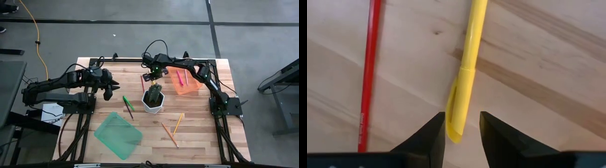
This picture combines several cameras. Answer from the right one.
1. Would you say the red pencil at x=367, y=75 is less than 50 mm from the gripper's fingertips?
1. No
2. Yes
1
